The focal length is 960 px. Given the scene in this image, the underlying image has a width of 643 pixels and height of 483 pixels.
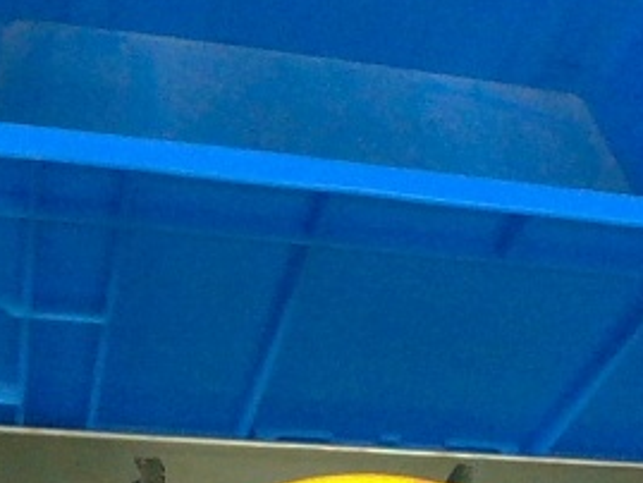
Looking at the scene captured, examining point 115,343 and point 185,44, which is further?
point 185,44

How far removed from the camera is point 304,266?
0.32 meters

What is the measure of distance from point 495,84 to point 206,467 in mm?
374

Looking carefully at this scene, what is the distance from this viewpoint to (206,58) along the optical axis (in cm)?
59.9

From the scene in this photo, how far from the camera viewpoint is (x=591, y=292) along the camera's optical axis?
0.35 m

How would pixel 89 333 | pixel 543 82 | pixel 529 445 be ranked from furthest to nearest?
1. pixel 543 82
2. pixel 529 445
3. pixel 89 333

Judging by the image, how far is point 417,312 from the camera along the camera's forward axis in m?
0.35

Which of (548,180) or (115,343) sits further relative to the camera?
(548,180)

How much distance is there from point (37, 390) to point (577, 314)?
205 millimetres

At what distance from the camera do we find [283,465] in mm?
394

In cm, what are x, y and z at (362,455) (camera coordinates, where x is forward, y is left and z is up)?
(40.1, -1.7, -9.0)

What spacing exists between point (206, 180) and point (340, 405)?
143 mm

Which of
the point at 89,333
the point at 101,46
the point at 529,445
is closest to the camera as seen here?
the point at 89,333

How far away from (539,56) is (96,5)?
0.29 m

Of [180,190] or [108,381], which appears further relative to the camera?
[108,381]

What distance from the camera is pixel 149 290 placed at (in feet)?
1.07

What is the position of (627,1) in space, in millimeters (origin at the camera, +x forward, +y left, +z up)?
(635, -189, 149)

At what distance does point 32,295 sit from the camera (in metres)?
0.32

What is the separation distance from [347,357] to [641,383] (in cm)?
12.8

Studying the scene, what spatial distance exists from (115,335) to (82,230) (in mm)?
56

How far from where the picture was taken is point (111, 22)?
0.59 metres

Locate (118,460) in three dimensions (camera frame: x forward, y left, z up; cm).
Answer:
(38.4, 8.3, -9.0)

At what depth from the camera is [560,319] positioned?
0.37 metres
